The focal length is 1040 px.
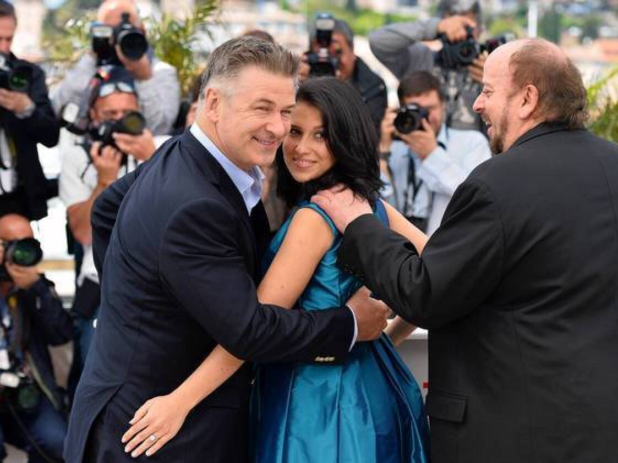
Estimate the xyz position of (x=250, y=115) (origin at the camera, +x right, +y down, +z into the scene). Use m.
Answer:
(-0.15, -0.29, 2.61)

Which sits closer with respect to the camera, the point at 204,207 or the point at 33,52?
the point at 204,207

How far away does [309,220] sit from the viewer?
281cm

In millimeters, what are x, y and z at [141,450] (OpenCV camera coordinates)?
(-418, 547, 2602)

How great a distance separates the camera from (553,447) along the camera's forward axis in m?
2.57

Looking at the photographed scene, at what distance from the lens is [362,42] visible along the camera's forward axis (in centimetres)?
6527

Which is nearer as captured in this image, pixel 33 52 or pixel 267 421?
pixel 267 421

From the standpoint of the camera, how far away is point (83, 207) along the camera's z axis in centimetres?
478

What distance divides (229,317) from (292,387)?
0.43m

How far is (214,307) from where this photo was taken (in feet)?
8.15

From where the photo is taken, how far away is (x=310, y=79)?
2922 mm

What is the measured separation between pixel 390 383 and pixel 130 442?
29.5 inches

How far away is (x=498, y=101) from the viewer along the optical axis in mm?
2703

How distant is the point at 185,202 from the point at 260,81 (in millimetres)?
366

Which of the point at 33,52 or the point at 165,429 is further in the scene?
the point at 33,52

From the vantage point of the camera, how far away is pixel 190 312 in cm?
251

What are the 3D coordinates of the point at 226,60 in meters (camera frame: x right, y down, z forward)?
(-0.21, -0.43, 2.59)

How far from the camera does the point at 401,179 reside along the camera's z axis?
5.28 metres

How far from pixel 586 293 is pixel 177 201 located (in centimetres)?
102

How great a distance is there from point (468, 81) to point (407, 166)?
704 millimetres

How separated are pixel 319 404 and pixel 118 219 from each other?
729 millimetres
